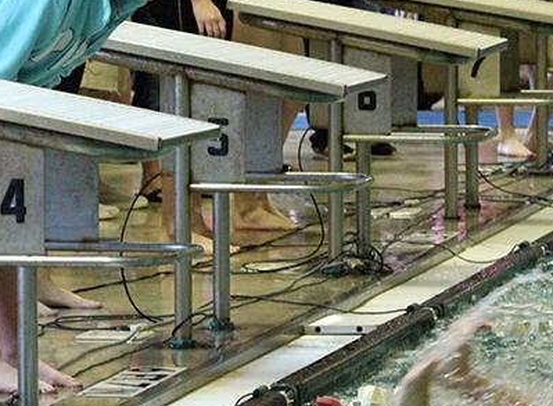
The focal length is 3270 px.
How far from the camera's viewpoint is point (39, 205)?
715 centimetres

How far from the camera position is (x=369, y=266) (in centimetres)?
1052

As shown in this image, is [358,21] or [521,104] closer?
[358,21]

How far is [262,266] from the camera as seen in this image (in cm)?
1074

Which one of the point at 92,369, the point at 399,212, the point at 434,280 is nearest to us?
the point at 92,369

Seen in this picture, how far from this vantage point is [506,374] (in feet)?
27.2

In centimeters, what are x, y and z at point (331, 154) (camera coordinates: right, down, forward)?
(18, -16, 1065)

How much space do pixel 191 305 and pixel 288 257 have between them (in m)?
1.99

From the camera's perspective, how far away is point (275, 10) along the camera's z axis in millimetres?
10651

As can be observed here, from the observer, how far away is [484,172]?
1455 cm

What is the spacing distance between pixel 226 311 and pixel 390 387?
1.06 metres

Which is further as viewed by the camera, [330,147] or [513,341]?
[330,147]

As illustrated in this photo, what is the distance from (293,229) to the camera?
11.9 m

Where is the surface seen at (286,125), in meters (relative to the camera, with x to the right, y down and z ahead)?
(0.04, -0.30, 12.56)

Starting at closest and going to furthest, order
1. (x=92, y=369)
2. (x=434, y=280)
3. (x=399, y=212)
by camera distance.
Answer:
(x=92, y=369)
(x=434, y=280)
(x=399, y=212)

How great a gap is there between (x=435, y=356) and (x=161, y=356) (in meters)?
1.79

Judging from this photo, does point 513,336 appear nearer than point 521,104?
Yes

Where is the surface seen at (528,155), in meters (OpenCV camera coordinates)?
(1.17, -0.22, 15.14)

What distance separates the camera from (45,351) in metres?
8.57

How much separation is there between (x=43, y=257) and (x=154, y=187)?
6.39 metres

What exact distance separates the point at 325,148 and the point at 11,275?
7479 millimetres

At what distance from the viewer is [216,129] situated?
24.6ft

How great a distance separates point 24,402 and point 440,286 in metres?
3.21
